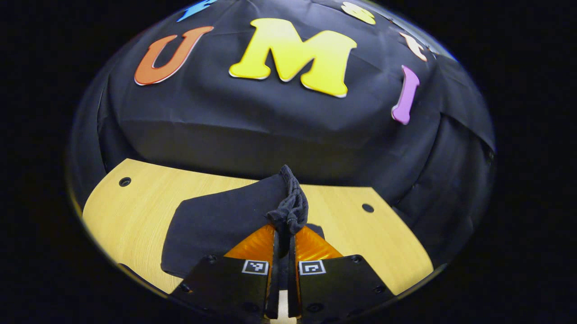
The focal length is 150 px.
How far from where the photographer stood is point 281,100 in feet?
1.157

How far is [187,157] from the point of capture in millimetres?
376

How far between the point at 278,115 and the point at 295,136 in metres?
0.087

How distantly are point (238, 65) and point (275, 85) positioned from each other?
0.122m

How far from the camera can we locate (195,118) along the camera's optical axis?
0.319 meters

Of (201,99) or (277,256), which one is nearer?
(277,256)

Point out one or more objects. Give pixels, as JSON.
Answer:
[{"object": "wooden bench", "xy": [135, 207]}, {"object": "black jeans", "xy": [216, 225]}]

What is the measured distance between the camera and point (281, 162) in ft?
1.514

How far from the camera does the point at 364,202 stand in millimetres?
515

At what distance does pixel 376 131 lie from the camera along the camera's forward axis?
0.447 meters

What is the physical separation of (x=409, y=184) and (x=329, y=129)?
2.514ft

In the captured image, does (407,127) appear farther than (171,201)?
Yes

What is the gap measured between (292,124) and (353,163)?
29.0 centimetres

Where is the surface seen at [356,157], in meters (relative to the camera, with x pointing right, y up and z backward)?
(0.259, 0.036, -0.496)

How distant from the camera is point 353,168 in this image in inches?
20.75

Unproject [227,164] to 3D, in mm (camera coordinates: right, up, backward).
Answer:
(-188, 4, -423)

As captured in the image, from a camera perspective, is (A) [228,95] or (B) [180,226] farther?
(A) [228,95]

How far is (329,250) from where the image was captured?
0.268 ft
